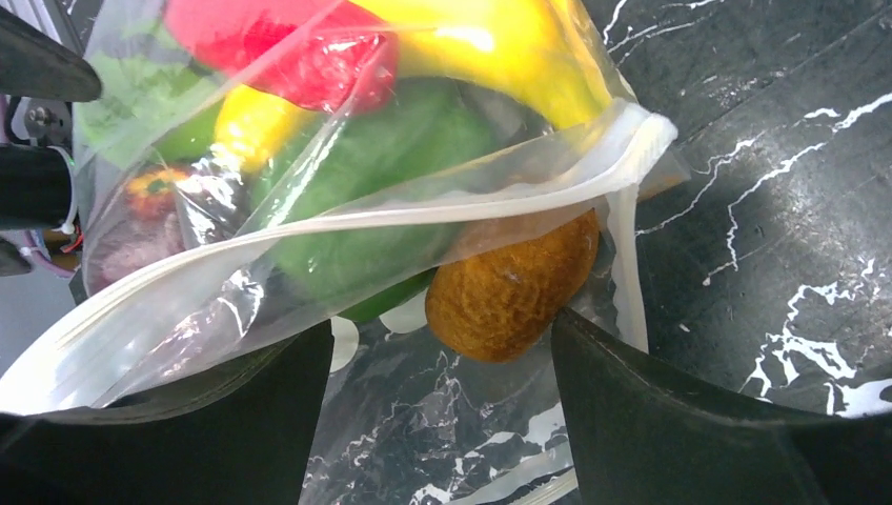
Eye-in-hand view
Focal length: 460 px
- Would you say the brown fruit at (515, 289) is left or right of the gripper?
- Pretty sure it's right.
